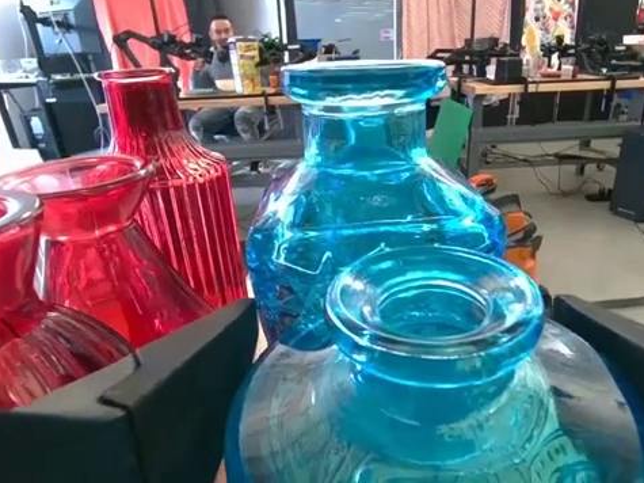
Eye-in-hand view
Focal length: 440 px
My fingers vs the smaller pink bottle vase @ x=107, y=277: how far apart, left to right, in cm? 8.7 centimeters left
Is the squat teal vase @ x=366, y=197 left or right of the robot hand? Left
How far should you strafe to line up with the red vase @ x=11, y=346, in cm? 7.3 centimeters left
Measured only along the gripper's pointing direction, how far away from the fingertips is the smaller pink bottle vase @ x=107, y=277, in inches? Roughly 0.8 inches
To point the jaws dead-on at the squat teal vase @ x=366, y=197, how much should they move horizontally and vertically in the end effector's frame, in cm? 1.0 centimeters left, then 2.7 centimeters up
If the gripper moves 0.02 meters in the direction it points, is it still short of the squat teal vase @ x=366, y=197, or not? No
